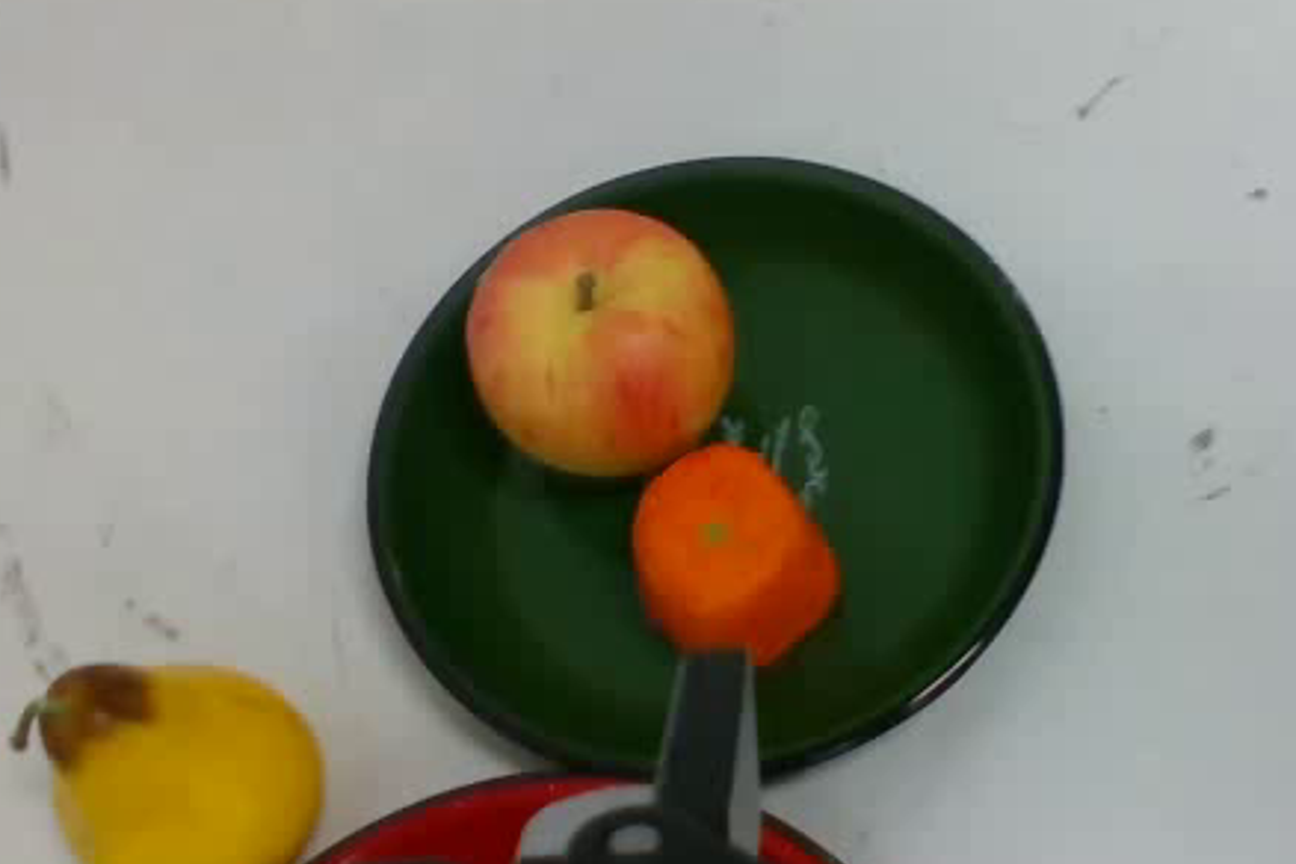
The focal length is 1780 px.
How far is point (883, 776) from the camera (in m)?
0.541
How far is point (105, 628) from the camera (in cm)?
58.9
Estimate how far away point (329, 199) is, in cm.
66.3
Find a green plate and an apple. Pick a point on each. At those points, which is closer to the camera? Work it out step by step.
Green plate: at (895, 386), depth ≈ 59.6 cm
Apple: at (599, 326), depth ≈ 53.8 cm
Depths: 53.8 < 59.6
Closer to the camera: apple
